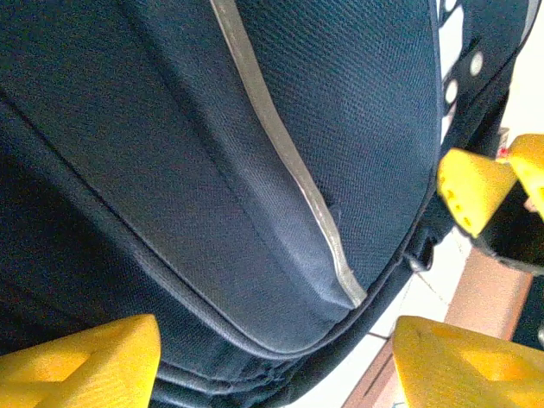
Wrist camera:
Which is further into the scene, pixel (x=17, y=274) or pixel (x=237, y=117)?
Pixel (x=237, y=117).

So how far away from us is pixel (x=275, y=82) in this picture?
11.0 cm.

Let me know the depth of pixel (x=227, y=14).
9.0 cm.

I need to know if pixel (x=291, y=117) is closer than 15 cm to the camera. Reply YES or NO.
YES.

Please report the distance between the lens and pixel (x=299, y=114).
12.2 cm.

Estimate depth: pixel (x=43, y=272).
8.2 cm.

